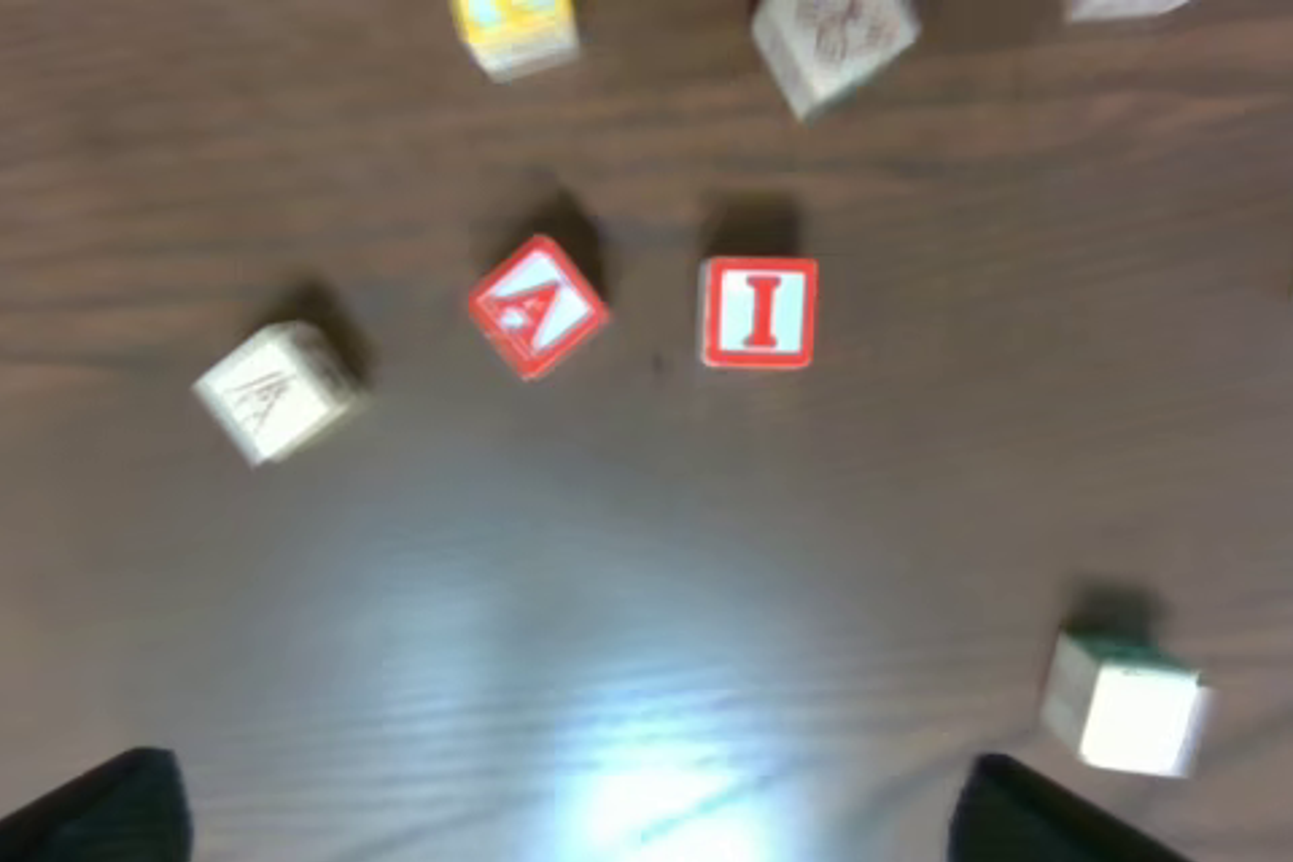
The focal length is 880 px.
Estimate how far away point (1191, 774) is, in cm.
29.3
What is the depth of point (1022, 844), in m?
0.081
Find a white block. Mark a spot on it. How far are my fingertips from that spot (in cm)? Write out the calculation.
Where the fingertips would meet: at (552, 795), depth ≈ 9.5 cm
White block: at (1127, 699), depth ≈ 25.8 cm
Ahead = object depth - fingertip depth = 25.8 - 9.5 = 16.3 cm
Right of the fingertips ≈ 16.9 cm
Down from the fingertips ≈ 3.0 cm
Distance = √(ahead² + right² + down²) = √(16.3² + 16.9² + 3.0²) = 23.7 cm
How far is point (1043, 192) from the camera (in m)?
0.258
